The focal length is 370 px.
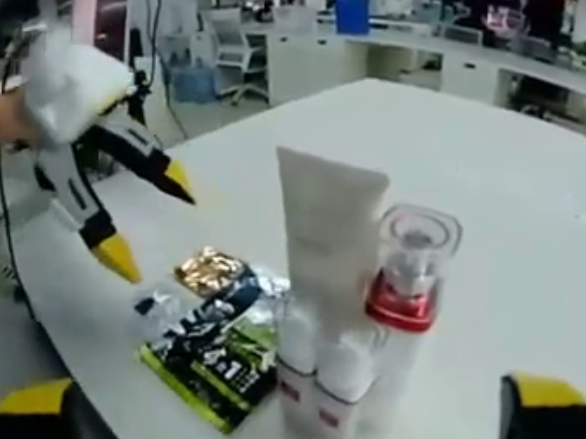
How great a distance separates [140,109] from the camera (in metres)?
0.773

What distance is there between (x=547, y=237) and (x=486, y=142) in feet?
1.153

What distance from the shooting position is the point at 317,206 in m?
0.180

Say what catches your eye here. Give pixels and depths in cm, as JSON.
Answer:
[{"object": "white tube", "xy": [327, 251], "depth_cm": 18.7}, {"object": "red collar", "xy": [405, 286], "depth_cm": 16.9}]

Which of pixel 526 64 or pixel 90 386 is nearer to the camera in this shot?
pixel 90 386

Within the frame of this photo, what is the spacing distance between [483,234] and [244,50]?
10.918ft

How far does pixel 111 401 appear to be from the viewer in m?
0.244

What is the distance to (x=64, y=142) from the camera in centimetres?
22.1

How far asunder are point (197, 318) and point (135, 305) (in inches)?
2.86

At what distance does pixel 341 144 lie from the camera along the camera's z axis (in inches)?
26.48

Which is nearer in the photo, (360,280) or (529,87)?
(360,280)

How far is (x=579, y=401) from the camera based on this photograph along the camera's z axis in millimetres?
69

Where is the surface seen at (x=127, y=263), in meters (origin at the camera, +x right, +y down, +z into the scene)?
(-0.130, 0.034, 0.263)

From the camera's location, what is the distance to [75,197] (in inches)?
9.38

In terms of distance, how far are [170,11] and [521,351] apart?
177.87 inches

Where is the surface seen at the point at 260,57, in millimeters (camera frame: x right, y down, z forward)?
(-321, -1590, 3322)

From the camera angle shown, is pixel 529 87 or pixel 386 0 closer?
pixel 529 87

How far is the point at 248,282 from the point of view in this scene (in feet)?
1.199
